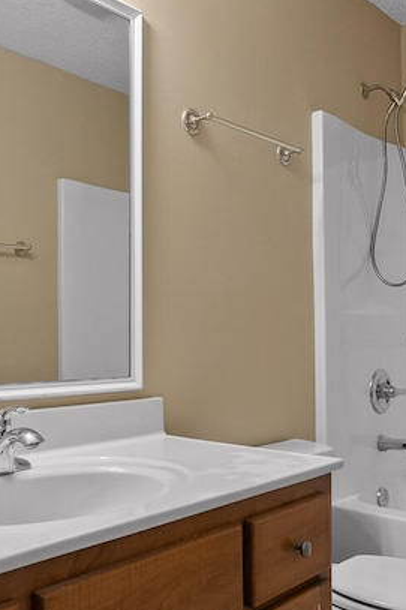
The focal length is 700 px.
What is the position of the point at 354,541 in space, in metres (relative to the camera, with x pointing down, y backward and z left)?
(0.76, -2.22, -0.49)

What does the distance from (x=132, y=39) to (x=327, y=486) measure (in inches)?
45.0

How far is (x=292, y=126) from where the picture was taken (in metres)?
2.27

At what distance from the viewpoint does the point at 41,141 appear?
1.55 m

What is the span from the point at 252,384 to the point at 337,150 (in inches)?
35.5

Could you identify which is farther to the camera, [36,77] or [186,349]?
[186,349]

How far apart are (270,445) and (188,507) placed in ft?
3.51

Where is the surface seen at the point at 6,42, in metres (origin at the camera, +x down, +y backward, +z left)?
(-0.54, -1.50, 0.41)

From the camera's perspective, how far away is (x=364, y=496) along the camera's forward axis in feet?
8.18

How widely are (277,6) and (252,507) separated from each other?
165 centimetres

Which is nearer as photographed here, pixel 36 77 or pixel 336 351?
pixel 36 77

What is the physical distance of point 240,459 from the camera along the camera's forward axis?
1.39 m

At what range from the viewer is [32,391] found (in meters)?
1.47

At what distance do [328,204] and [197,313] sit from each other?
733 millimetres

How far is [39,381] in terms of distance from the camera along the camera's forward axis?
4.92ft

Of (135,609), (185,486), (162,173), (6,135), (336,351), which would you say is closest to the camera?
(135,609)

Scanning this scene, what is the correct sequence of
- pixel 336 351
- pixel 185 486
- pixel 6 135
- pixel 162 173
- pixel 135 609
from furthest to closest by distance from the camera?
pixel 336 351 > pixel 162 173 > pixel 6 135 > pixel 185 486 > pixel 135 609

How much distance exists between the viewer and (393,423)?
2706 millimetres

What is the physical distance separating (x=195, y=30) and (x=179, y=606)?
149 cm

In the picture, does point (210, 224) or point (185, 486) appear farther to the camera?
point (210, 224)

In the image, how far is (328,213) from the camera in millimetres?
2362

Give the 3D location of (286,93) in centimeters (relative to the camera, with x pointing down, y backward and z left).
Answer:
(-66, -226, -26)

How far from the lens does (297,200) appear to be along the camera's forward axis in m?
2.28
